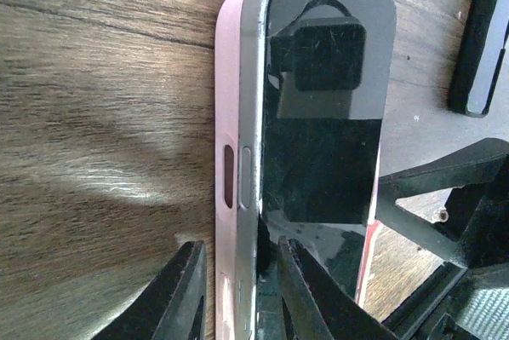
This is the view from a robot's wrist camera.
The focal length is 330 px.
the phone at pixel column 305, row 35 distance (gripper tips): 65 millimetres.
